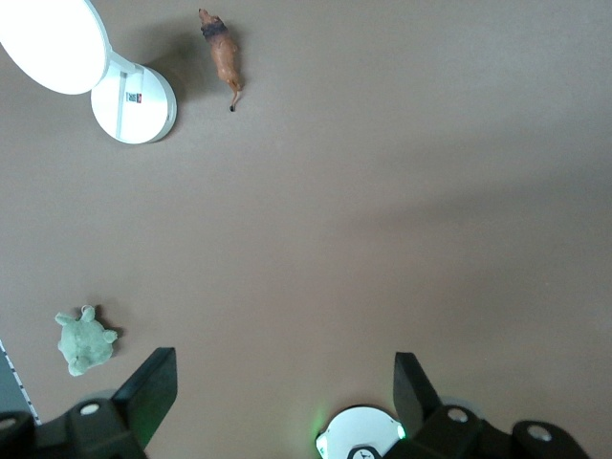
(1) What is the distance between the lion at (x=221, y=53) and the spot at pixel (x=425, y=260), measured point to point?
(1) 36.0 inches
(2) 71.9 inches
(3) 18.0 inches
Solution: 3
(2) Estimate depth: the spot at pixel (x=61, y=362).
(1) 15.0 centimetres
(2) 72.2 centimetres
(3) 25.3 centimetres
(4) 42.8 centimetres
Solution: 2
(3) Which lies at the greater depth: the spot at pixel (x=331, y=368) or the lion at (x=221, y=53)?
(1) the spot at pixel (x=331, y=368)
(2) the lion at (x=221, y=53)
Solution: 1
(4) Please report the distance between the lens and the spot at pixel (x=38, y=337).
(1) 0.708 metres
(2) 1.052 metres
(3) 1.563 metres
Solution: 1
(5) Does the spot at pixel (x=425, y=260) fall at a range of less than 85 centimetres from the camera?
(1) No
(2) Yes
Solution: 2
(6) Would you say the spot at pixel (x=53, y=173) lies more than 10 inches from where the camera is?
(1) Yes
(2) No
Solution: 1
